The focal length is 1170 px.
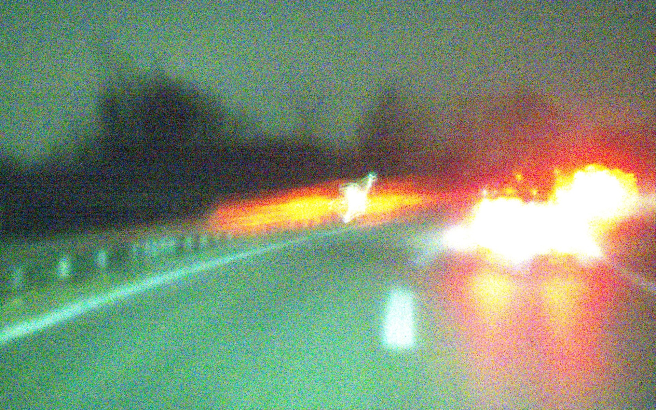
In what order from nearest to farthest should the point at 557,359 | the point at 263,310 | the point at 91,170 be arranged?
the point at 557,359 → the point at 263,310 → the point at 91,170

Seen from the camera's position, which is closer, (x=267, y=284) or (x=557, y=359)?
(x=557, y=359)

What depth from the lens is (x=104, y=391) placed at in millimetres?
8868

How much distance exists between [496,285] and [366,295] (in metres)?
4.00

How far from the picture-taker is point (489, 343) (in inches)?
476

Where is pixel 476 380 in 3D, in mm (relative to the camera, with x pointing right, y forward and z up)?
(1280, 9962, -1519)

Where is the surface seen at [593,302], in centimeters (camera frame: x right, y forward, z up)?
(380, 1663, -143)

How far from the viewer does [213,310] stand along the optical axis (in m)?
14.3

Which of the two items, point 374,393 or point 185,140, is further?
point 185,140

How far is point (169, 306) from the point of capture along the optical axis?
586 inches

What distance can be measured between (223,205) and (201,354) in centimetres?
3419

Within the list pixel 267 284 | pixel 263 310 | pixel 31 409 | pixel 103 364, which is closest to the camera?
pixel 31 409

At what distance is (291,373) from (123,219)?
27826mm

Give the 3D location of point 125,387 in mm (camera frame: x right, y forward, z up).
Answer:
(-1527, 8918, -1416)

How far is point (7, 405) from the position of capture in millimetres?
8178

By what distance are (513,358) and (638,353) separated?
1.39 meters

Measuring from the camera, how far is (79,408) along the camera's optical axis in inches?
320

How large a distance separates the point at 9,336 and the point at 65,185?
3461 cm

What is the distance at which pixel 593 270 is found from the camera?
20060 mm

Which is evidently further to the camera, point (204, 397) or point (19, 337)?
point (19, 337)

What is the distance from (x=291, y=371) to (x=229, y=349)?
1.42 metres

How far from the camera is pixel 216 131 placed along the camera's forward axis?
37.5 m

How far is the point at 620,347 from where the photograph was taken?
12094 millimetres
